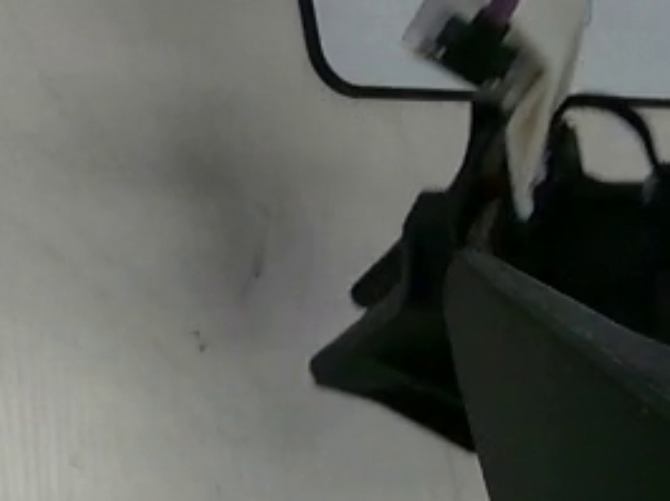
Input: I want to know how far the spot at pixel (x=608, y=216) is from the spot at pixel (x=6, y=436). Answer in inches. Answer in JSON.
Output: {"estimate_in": 9.2}
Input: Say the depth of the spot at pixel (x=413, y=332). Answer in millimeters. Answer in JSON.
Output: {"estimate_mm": 346}
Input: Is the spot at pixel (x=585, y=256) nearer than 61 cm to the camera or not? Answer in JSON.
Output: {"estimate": true}
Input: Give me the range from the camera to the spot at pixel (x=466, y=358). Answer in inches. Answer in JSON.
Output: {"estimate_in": 5.8}
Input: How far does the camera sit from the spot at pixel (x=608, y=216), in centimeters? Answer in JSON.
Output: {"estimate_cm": 33.6}
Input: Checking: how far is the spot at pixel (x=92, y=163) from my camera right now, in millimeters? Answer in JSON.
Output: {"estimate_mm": 426}
